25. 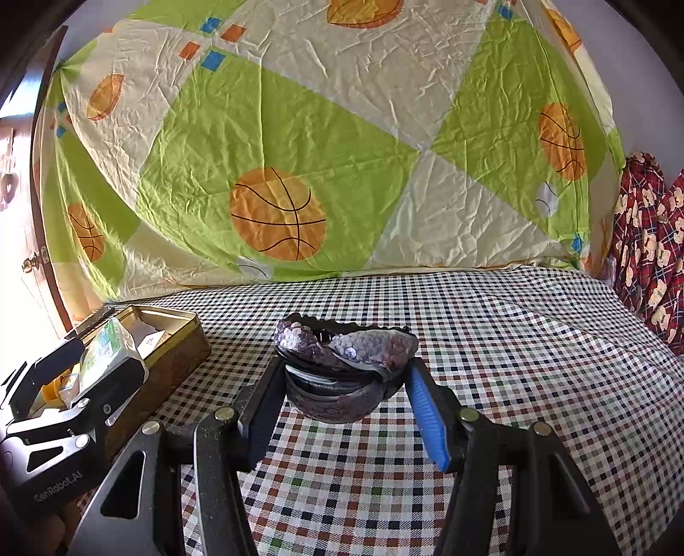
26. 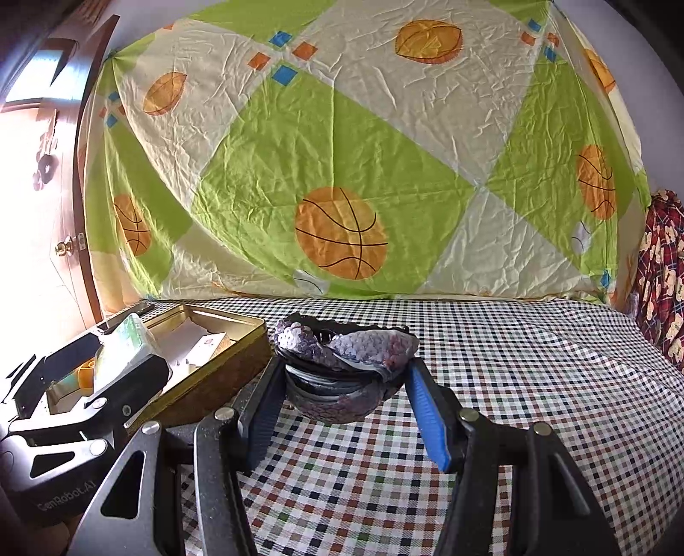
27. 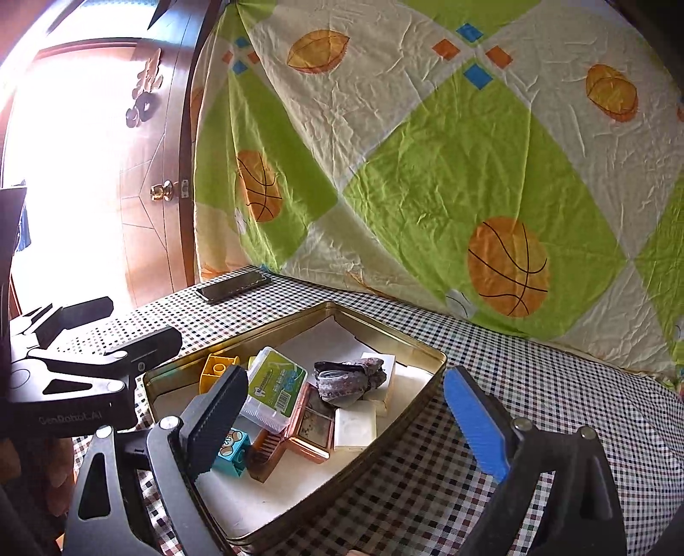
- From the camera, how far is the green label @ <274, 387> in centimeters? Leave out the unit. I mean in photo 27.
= 21.8
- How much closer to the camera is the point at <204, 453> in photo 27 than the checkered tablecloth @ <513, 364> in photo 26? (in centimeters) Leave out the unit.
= 19.6
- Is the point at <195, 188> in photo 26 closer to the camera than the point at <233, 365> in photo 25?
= No
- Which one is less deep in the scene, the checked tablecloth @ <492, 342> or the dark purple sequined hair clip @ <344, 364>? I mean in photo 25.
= dark purple sequined hair clip
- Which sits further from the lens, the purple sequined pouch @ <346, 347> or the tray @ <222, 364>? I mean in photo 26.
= tray
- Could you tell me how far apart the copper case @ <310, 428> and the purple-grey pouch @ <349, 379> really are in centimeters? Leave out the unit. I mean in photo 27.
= 5.5
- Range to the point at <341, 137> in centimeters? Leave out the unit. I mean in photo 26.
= 36.8
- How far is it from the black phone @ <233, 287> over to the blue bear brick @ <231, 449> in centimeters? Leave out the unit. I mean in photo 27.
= 39.5
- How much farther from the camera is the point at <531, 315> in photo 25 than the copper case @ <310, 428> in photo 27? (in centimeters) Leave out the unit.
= 7.8
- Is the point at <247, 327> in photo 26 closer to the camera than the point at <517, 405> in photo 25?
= No
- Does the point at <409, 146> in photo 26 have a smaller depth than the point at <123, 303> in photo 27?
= Yes
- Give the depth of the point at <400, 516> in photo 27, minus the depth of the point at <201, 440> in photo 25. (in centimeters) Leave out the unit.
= 9.4
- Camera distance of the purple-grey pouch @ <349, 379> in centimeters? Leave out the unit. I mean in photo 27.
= 22.0
